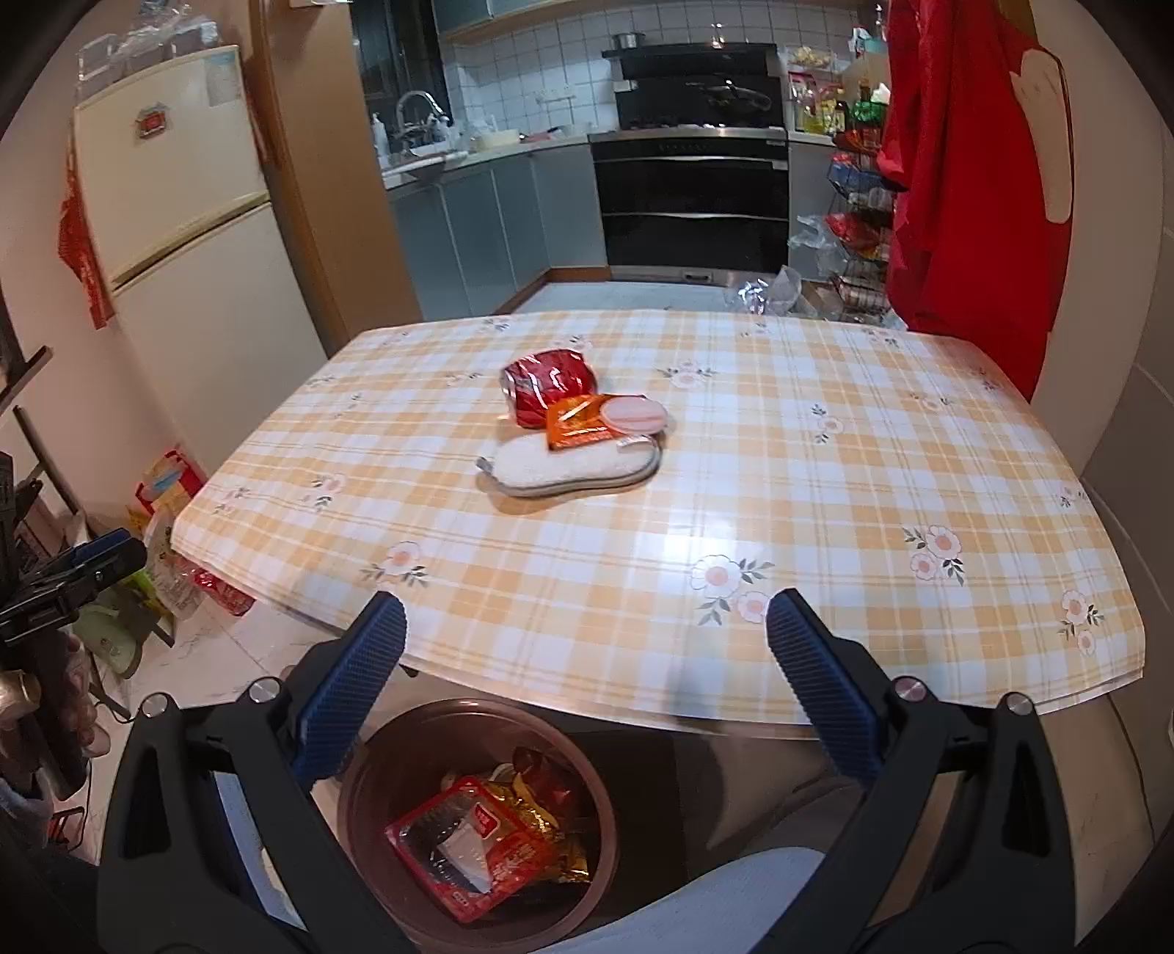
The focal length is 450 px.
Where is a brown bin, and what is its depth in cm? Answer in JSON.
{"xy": [367, 793], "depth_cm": 32.3}
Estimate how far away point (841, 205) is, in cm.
128.7
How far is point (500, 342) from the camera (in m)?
0.678
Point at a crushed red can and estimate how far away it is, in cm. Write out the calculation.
Location: (547, 382)
Opposite edges: (508, 408), (583, 358)
Size in the image = √((583 − 508)² + (408 − 358)²) = 90 px
True size ≈ 9.9 cm
Depth = focal length × true size / size in the image = 450 × 9.9 / 90 = 49.5 cm
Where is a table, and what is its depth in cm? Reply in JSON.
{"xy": [808, 514], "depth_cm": 35.0}
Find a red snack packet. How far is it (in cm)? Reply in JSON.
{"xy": [470, 845], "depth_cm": 34.5}
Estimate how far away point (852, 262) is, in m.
1.217
